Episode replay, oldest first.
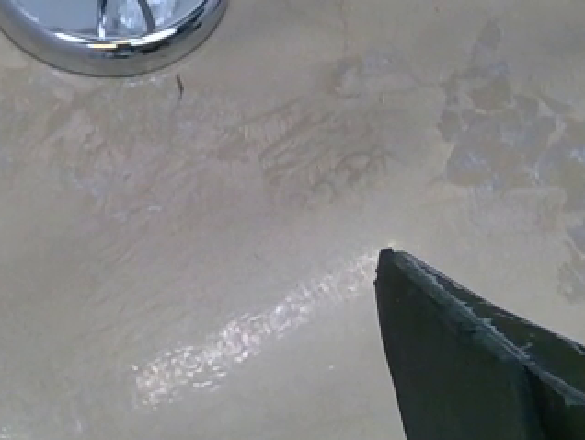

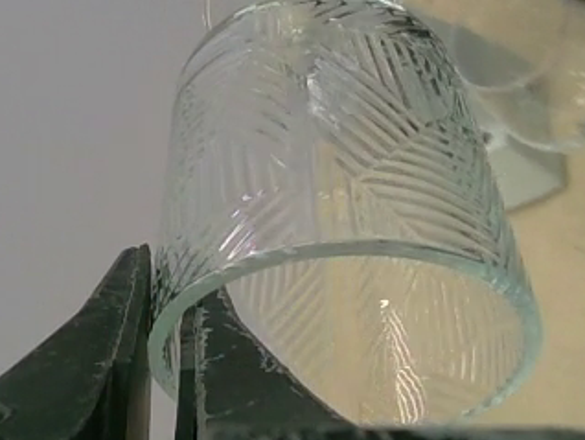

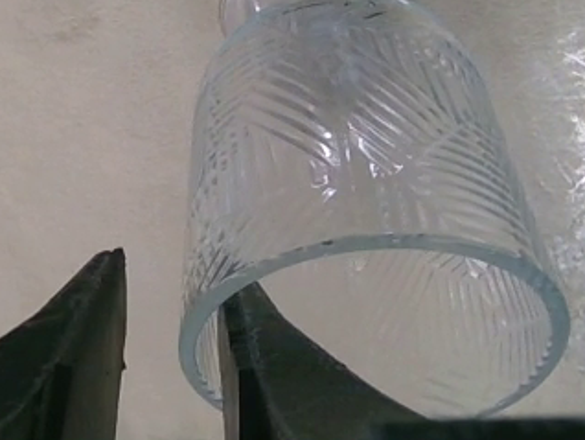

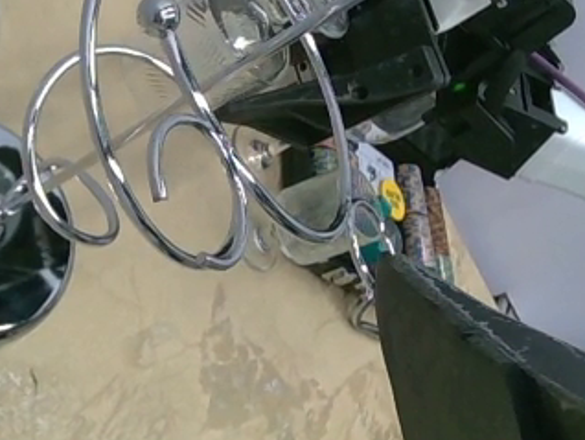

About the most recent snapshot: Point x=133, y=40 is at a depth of 60.9 centimetres.
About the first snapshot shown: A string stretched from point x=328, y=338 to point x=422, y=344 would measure 24.2 centimetres.
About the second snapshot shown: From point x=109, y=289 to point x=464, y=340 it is 7.1 centimetres.
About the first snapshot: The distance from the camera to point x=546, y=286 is 40.1 centimetres.
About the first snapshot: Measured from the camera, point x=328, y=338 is 36.3 centimetres away.
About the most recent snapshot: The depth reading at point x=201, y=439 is 53.1 centimetres.
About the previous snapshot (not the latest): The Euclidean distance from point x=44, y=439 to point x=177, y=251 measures 21.8 centimetres.
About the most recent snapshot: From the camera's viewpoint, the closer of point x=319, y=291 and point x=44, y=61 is point x=44, y=61.
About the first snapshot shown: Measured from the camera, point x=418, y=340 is 12.6 centimetres away.
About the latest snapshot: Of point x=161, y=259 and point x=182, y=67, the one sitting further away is point x=161, y=259.
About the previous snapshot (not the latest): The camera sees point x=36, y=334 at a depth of 9.5 centimetres.
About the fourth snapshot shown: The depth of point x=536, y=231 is 107.0 centimetres.
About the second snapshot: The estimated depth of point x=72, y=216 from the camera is 58.5 centimetres.
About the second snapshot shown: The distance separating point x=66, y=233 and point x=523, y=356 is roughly 50.3 centimetres.
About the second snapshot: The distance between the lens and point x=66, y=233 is 58.3 centimetres.
